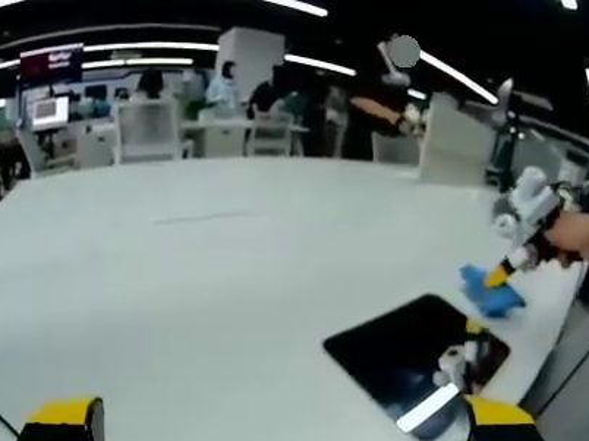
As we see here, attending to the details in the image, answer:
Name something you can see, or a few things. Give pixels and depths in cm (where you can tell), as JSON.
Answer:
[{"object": "table", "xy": [167, 302], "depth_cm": 34.1}, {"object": "mirror", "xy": [408, 352]}, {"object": "black cable", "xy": [6, 425]}, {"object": "cloth", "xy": [494, 292], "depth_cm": 40.5}]

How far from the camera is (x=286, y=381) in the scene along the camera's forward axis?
0.844ft

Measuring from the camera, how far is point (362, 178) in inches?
46.47

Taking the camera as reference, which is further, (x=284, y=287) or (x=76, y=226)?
(x=76, y=226)

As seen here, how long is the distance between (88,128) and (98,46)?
144.1 cm

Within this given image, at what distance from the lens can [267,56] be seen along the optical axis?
3.511m

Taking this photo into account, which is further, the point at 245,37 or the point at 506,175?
the point at 245,37

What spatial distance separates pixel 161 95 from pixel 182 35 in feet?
6.197

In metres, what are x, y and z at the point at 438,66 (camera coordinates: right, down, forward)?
(1.998, -2.177, 3.599)

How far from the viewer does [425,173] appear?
1.272 meters

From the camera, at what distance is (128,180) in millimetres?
828

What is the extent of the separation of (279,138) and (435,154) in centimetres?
205.4

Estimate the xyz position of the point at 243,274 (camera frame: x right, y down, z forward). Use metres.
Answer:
(-0.070, 0.075, 0.423)

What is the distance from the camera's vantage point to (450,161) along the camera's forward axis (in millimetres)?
1342

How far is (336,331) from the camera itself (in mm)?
334

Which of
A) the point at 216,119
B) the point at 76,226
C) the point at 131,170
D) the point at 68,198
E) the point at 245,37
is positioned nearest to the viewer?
the point at 76,226

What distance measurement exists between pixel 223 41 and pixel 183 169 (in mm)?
3146

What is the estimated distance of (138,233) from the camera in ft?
1.661
